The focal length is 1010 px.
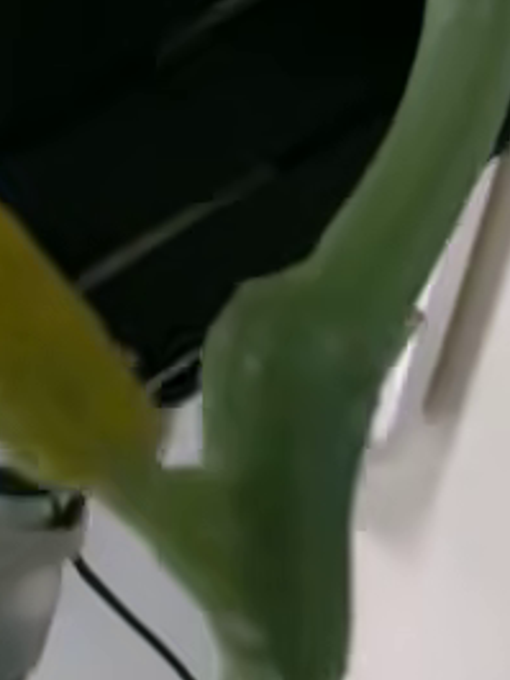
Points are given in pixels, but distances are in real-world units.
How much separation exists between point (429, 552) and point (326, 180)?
51.2cm

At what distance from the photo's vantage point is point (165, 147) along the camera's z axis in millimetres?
175

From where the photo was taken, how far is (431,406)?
0.689m

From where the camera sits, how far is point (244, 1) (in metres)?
0.177

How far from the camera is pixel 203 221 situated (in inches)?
7.02

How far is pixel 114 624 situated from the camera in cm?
269.1

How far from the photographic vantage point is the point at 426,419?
68.9cm

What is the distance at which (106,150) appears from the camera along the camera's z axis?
0.565ft

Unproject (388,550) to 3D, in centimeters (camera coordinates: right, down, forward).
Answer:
(9.5, 15.0, 70.6)

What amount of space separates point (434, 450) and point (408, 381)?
2.28 inches

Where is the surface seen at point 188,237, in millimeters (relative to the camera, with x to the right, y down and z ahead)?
(-11, -17, 178)

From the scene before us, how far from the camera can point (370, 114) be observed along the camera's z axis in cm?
18.4

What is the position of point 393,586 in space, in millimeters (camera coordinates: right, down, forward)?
(98, 173, 693)

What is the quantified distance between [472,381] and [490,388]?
0.072ft

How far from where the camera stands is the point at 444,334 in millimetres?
688
